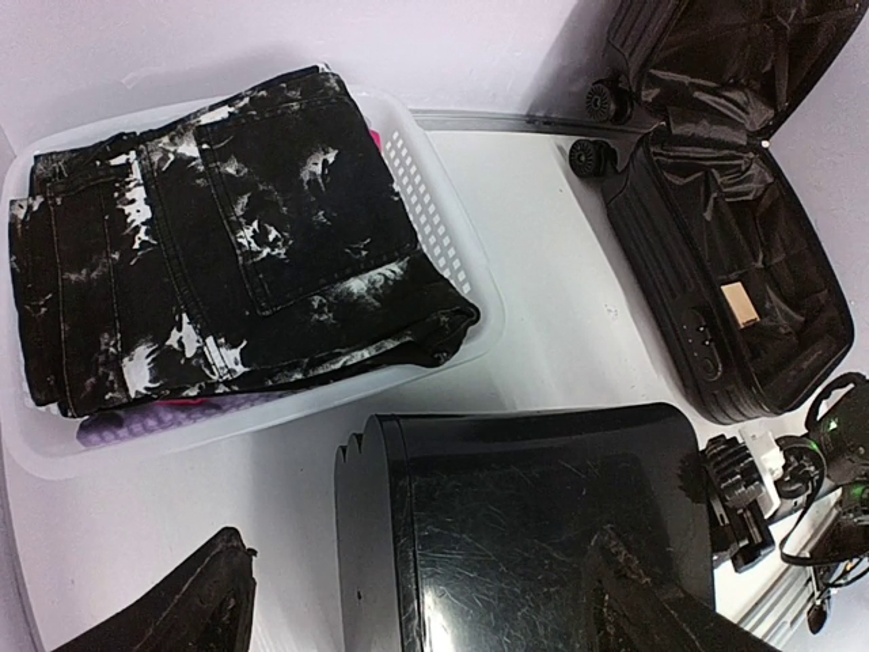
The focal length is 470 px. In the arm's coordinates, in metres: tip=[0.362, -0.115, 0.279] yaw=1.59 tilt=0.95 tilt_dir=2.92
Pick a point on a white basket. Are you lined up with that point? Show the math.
White basket: pixel (44, 444)
Where the gripper would land if lowered vertically: (314, 538)
Error right in the picture ≈ -0.179 m
Error up in the picture ≈ 0.031 m
Picture right, in the arm's axes = (cos(yaw), sin(yaw)) = (cos(1.59), sin(1.59)) = (-0.019, 1.000)
Picture up, in the arm's axes = (-sin(yaw), cos(yaw)) = (-1.000, -0.019)
Move = error right × picture right + error up × picture up = -0.179 × (-0.019, 1.000) + 0.031 × (-1.000, -0.019) = (-0.028, -0.180) m
Goal = tip + move = (0.362, -0.115) + (-0.028, -0.180) = (0.334, -0.295) m
Distance to move = √((-0.028)² + (-0.180)²) = 0.182 m
Lined up (within 0.02 m)? 0.182 ≥ 0.02, so no
